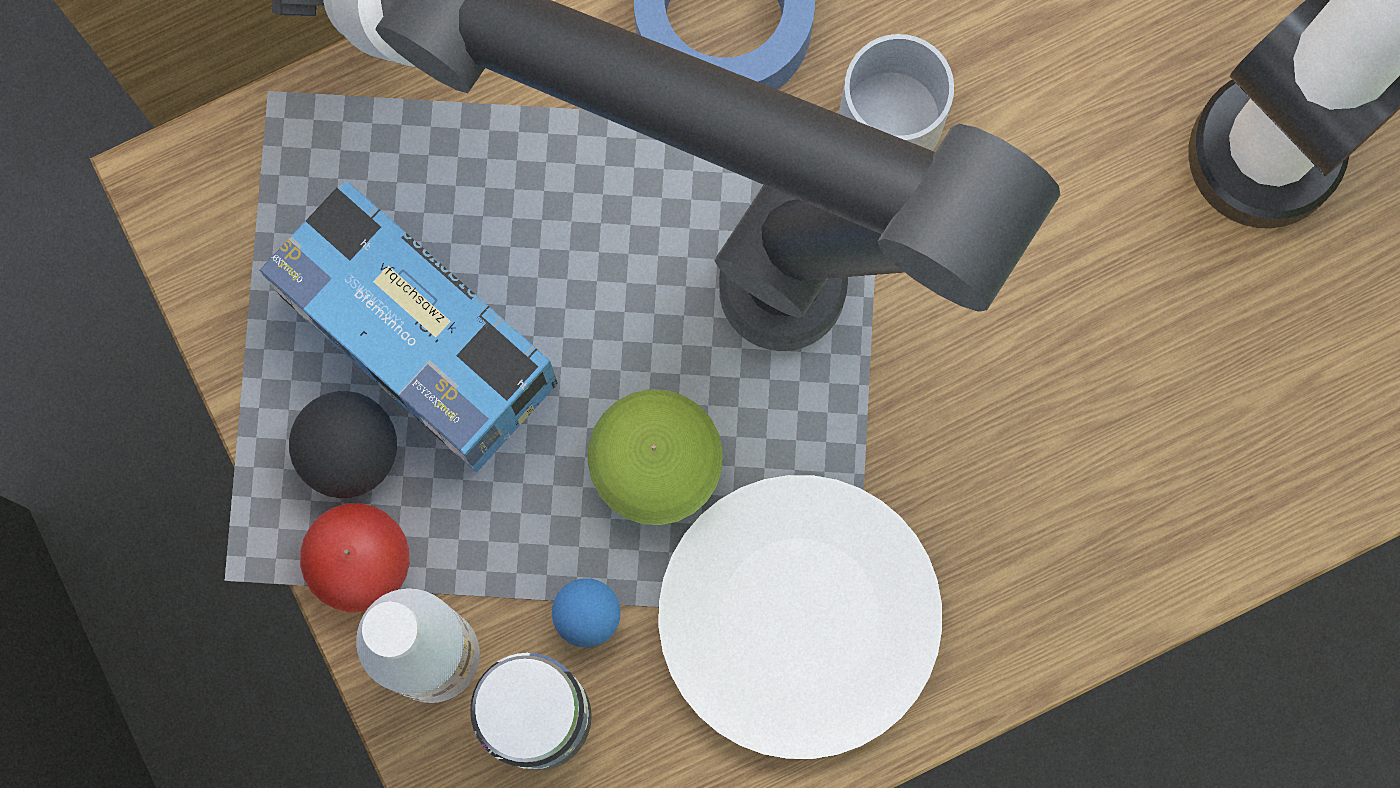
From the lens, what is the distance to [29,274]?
269.9 centimetres

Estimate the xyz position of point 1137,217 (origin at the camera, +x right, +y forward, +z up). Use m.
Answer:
(0.281, 1.739, 0.113)

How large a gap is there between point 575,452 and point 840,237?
0.355 m

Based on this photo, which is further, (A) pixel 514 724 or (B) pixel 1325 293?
(B) pixel 1325 293

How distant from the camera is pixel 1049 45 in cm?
175.7

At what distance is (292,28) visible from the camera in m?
2.467

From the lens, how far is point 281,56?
252.4 centimetres

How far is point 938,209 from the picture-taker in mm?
1270

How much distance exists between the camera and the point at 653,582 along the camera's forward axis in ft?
5.580

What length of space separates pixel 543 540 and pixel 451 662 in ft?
0.553

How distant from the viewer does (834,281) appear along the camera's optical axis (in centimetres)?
169.5

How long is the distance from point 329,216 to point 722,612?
1.135 feet

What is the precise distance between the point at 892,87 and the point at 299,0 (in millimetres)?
388

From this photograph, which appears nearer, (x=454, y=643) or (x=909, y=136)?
(x=454, y=643)

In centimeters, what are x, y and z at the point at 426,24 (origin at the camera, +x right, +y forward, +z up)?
(-14.5, 143.4, 19.6)

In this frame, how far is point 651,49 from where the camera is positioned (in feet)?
4.535

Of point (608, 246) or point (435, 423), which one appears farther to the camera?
point (608, 246)
